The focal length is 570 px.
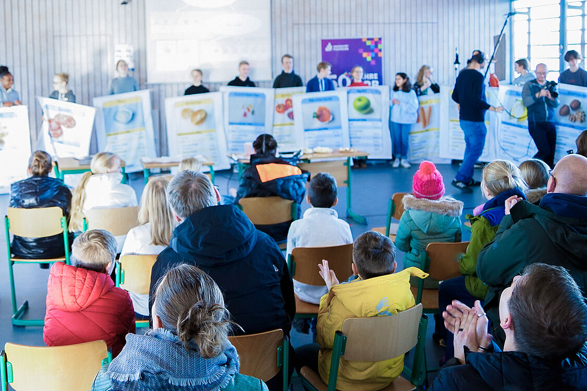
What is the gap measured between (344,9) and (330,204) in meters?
7.23

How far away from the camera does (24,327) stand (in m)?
3.79

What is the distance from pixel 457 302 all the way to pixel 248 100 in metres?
7.67

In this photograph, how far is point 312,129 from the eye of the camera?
8938 mm

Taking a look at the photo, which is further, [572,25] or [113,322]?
[572,25]

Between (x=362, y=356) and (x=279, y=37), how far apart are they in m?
8.26

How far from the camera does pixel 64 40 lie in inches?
363

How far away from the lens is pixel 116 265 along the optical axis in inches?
125

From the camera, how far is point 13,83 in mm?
8766

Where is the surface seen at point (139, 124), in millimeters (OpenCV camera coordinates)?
(-2390, -1100, 8883)

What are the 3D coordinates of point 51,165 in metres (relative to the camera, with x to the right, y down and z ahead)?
(-1.85, -0.23, 4.38)

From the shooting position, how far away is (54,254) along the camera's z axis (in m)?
4.18

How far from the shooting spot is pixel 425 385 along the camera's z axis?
9.63ft

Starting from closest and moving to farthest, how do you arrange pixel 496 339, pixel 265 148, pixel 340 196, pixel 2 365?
pixel 2 365 → pixel 496 339 → pixel 265 148 → pixel 340 196

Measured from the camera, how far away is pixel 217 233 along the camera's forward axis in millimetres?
2131

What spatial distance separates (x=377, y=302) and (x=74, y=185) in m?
6.58

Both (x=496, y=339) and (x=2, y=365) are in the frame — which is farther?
(x=496, y=339)

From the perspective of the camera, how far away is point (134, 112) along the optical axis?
8.84 metres

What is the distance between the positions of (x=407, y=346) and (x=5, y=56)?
8904 millimetres

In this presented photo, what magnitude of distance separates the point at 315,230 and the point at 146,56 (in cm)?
701

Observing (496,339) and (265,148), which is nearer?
(496,339)

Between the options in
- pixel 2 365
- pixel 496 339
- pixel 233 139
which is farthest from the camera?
pixel 233 139

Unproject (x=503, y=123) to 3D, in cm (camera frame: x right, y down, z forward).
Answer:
(321, -110, 871)
